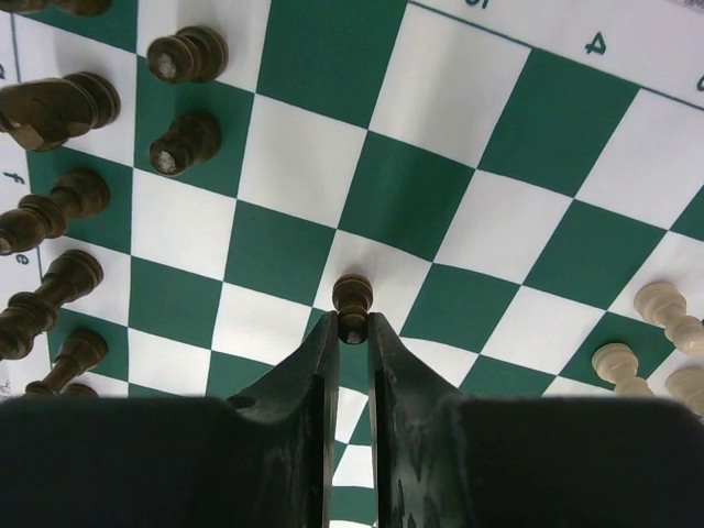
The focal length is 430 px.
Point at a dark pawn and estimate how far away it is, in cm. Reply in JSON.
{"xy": [352, 295], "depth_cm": 15.4}
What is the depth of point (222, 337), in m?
0.187
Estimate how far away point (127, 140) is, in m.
0.144
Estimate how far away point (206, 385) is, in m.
0.204
